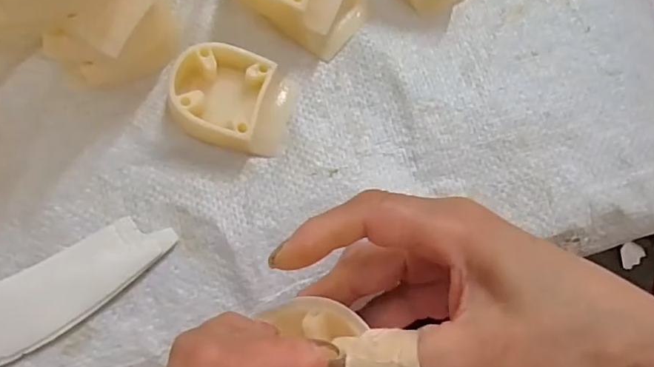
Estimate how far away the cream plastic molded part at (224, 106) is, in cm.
26.0
